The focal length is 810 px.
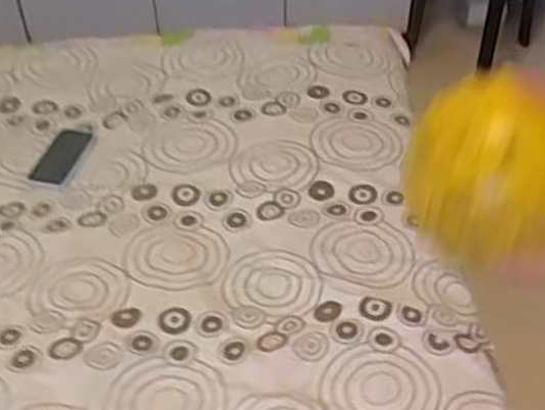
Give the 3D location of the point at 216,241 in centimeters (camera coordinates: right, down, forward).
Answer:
(-9.1, 5.9, 132.4)

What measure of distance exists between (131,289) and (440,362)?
47.8 cm

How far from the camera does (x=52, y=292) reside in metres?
1.247

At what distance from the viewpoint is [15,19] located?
7.837 ft

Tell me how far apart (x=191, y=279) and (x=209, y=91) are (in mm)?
486

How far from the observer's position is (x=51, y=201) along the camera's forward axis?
1.407 m

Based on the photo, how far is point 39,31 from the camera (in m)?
2.464

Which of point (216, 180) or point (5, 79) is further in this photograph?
point (5, 79)

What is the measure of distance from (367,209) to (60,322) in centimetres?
53.1

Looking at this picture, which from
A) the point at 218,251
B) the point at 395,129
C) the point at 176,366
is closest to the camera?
the point at 176,366

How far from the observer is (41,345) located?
118.2 cm

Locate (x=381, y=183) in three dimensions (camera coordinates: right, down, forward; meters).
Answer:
(0.193, -0.039, 1.426)

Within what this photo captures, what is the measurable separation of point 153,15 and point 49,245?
4.234 ft

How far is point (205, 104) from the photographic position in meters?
1.579

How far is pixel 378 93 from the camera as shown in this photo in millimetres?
1632

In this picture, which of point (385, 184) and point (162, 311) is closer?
point (162, 311)

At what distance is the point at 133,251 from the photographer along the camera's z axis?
1312 millimetres

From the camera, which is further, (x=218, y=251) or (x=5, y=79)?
(x=5, y=79)

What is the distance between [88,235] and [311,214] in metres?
0.370

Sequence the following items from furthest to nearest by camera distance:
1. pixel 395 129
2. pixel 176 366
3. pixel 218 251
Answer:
pixel 395 129 > pixel 218 251 > pixel 176 366

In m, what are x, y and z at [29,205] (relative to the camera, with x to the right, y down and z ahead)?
(-0.418, 0.001, 1.407)

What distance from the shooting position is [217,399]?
111.9 centimetres

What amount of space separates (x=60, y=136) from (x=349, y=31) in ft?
2.143
